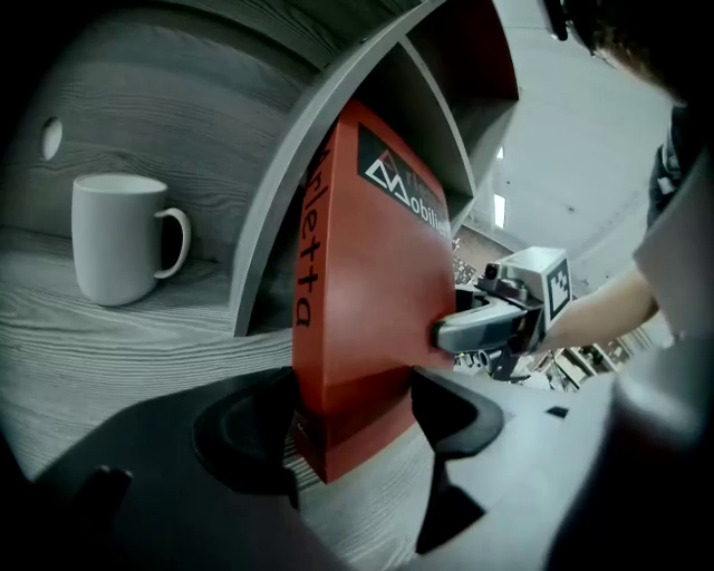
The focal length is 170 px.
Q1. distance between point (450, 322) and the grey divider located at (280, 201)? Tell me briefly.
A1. Roughly 146 millimetres in a straight line.

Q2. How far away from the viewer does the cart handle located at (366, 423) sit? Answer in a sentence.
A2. I don't see any cart handle in this image.

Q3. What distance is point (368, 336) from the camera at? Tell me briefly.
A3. 60 millimetres.

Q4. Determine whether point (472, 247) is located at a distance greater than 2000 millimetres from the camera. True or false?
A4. True.

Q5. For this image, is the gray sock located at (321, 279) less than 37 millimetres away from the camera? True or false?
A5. I can't answer that: there isn't a gray sock in the photo.

